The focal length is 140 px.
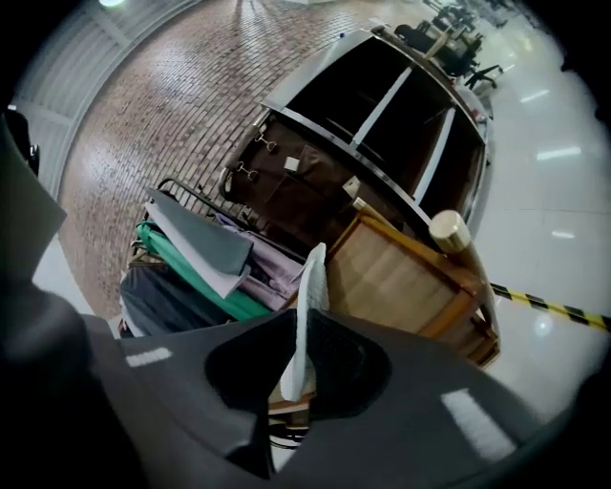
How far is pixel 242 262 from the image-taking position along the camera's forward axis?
15.22 inches

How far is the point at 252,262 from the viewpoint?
50.3cm

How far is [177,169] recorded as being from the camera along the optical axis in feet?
2.411

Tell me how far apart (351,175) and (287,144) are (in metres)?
0.213

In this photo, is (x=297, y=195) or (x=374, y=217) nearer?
(x=374, y=217)

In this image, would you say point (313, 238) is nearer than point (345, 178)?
No

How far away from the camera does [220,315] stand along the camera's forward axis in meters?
0.638

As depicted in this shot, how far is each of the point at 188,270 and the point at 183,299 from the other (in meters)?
0.338

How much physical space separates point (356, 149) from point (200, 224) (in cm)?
53.3

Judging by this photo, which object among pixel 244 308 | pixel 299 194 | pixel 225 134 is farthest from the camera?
pixel 225 134

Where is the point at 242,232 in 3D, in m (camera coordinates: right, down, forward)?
(-0.237, -0.033, 0.522)

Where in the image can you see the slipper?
(307,306)

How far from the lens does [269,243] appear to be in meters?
0.530

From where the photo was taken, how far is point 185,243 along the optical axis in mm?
366

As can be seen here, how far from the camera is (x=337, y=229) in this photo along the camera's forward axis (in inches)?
16.88

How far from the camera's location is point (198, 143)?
72.7 centimetres

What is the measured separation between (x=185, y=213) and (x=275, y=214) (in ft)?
0.932

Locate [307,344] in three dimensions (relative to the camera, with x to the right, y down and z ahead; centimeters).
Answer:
(0.2, 7.8, 9.5)
